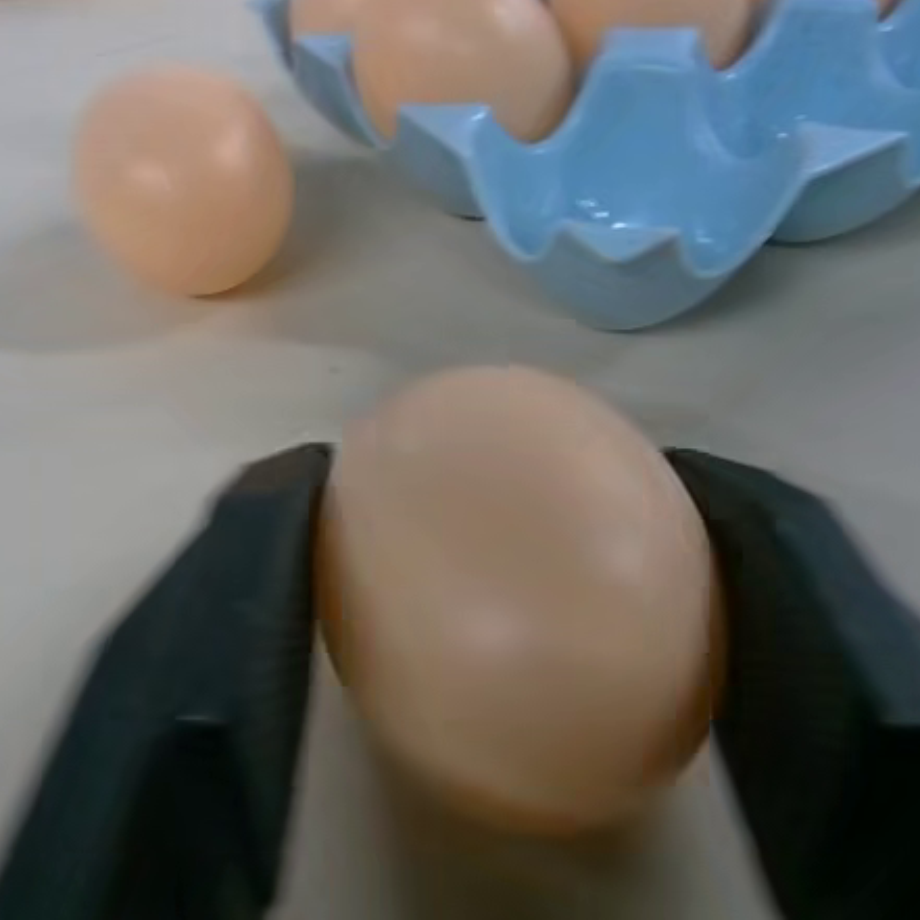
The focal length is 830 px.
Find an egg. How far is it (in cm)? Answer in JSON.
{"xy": [503, 585], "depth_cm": 7.4}
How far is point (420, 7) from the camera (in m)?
0.144
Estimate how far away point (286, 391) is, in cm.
14.3
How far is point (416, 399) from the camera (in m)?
0.092
